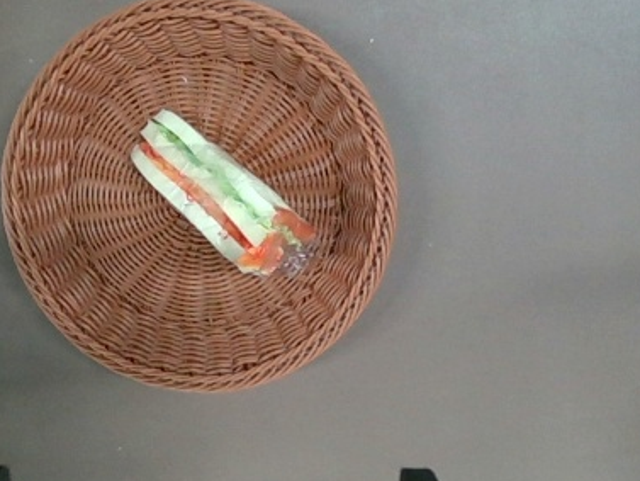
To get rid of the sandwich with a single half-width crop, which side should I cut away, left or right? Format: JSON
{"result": "left"}

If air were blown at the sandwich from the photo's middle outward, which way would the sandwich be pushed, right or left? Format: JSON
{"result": "left"}

